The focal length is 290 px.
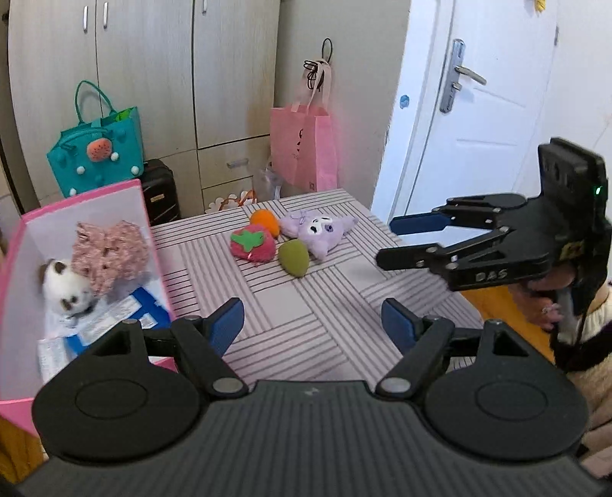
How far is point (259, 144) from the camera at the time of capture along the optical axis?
3.962ft

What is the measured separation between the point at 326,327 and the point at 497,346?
0.872ft

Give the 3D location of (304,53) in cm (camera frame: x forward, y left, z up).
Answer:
(87.7, 1.8, 65.9)

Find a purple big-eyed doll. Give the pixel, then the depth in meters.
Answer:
(319, 231), 0.421 meters

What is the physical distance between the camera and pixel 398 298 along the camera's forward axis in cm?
37.7

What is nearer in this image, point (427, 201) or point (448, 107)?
point (448, 107)

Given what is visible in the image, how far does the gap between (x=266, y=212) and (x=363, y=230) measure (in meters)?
0.171

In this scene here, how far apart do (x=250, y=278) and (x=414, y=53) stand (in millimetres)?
610

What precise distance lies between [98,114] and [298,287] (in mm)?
923

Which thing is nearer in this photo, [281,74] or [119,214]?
[119,214]

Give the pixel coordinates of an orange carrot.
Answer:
(264, 221)

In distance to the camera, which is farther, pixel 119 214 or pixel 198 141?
pixel 198 141

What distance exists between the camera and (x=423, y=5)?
458 millimetres

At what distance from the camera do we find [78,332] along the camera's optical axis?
0.787 feet

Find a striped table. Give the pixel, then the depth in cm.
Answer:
(306, 306), 35.2 cm

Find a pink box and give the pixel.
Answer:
(23,244)

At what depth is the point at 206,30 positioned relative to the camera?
77.2 centimetres

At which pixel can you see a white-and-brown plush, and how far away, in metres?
(67, 293), 0.239 metres

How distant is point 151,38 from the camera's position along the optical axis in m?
0.676

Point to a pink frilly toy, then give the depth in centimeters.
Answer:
(109, 254), 28.2 centimeters

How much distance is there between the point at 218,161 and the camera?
113.5cm

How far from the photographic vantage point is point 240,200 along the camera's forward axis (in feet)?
4.128

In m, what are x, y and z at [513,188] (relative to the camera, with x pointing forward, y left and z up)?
(1.162, -1.038, 0.242)
